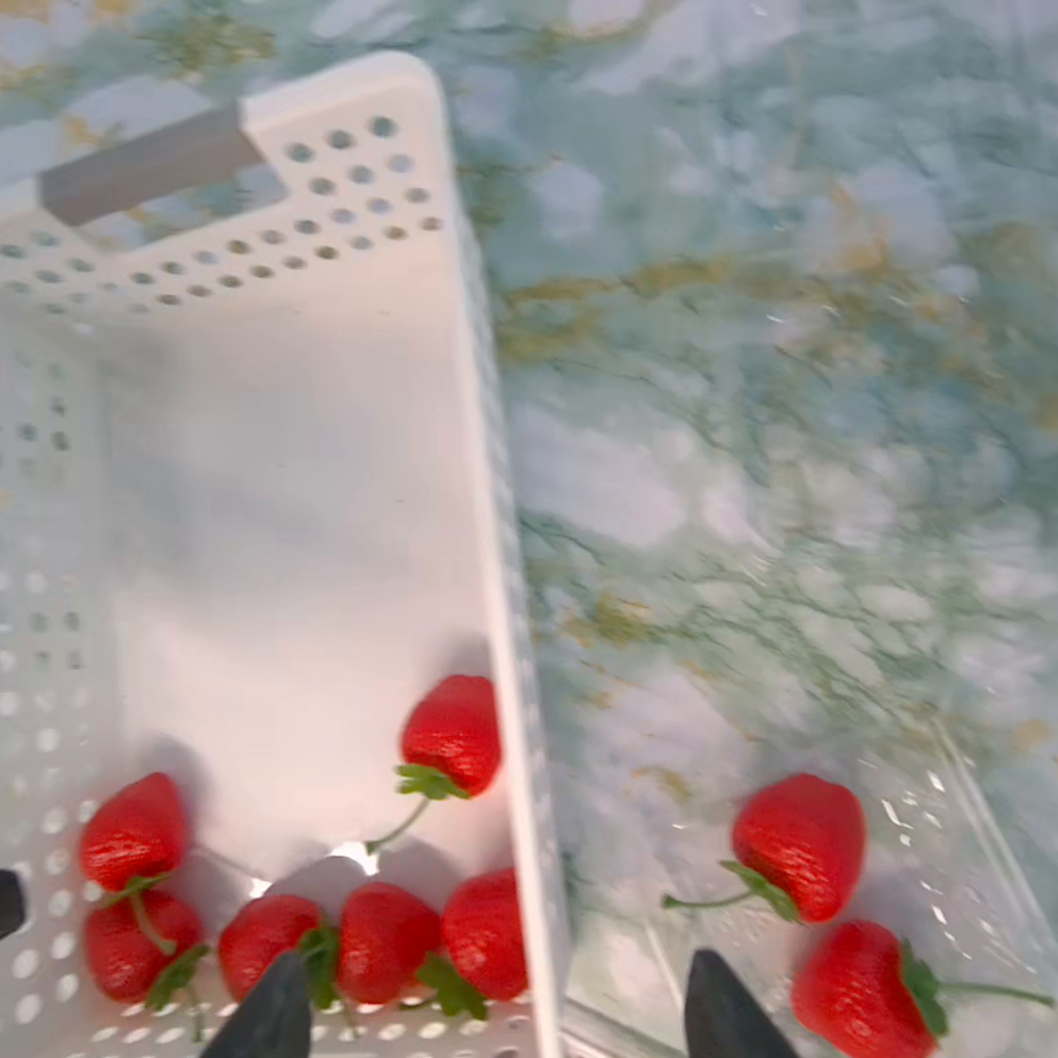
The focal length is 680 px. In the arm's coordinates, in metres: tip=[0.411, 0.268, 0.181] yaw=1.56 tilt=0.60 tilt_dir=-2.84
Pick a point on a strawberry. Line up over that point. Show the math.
Strawberry: at (865, 985)
Where the gripper would land: (565, 795)
Gap right in the picture ≈ 0.092 m
Gap up in the picture ≈ -0.045 m
Picture right, in the arm's axes = (cos(yaw), sin(yaw)) = (cos(1.56), sin(1.56)) = (0.011, 1.000)
Picture up, in the arm's axes = (-sin(yaw), cos(yaw)) = (-1.000, 0.011)
Move = gap right × picture right + gap up × picture up = 0.092 × (0.011, 1.000) + (-0.045) × (-1.000, 0.011) = (0.046, 0.092) m
New position = tip + move = (0.411, 0.268) + (0.046, 0.092) = (0.457, 0.360) m
Length of the move = √(0.046² + 0.092²) = 0.103 m
Lined up already (within 0.02 m)? 0.103 ≥ 0.02, so no
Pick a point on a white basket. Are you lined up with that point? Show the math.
White basket: at (204, 437)
Where the gripper would land: (565, 795)
Gap right in the picture ≈ -0.158 m
Gap up in the picture ≈ 0.138 m
Picture right, in the arm's axes = (cos(yaw), sin(yaw)) = (cos(1.56), sin(1.56)) = (0.011, 1.000)
Picture up, in the arm's axes = (-sin(yaw), cos(yaw)) = (-1.000, 0.011)
Move = gap right × picture right + gap up × picture up = -0.158 × (0.011, 1.000) + 0.138 × (-1.000, 0.011) = (-0.140, -0.156) m
New position = tip + move = (0.411, 0.268) + (-0.140, -0.156) = (0.271, 0.112) m
Length of the move = √((-0.140)² + (-0.156)²) = 0.210 m
Lined up (within 0.02 m)? 0.210 ≥ 0.02, so no
